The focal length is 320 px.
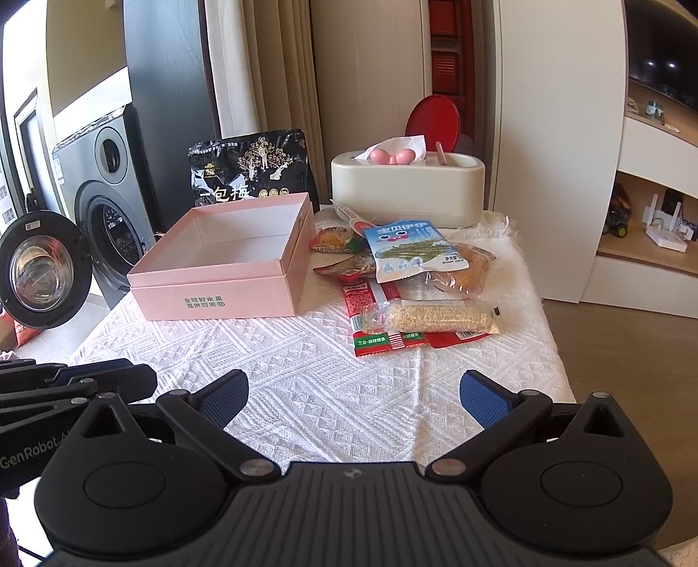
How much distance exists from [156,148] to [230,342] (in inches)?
27.55

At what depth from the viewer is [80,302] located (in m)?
1.01

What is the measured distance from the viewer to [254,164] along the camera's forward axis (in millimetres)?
497

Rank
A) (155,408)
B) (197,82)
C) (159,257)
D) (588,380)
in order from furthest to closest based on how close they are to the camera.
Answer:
(588,380) → (197,82) → (159,257) → (155,408)

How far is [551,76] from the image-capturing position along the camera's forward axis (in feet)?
2.16

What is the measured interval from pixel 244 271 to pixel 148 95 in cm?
69.2

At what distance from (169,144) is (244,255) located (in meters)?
0.49

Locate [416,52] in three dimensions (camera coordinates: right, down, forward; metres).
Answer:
(0.167, -0.643, 0.674)

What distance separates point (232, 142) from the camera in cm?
47.8

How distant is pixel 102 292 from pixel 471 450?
1.54 metres

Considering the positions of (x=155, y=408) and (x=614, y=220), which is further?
(x=614, y=220)

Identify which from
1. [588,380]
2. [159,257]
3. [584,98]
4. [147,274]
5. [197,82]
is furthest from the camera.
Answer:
[588,380]

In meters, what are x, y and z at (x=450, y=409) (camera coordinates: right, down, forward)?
(0.075, 0.088, 0.232)

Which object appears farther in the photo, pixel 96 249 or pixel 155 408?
pixel 96 249

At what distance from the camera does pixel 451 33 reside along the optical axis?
2.910 ft

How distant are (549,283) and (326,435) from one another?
114.9 cm

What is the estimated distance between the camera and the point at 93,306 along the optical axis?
4.268ft

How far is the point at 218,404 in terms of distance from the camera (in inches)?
3.74

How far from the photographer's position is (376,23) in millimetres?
629

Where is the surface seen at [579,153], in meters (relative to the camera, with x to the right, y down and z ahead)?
(0.711, -0.446, 0.764)

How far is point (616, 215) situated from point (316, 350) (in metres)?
1.30

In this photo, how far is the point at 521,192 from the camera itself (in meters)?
0.92

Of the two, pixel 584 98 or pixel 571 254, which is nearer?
pixel 584 98
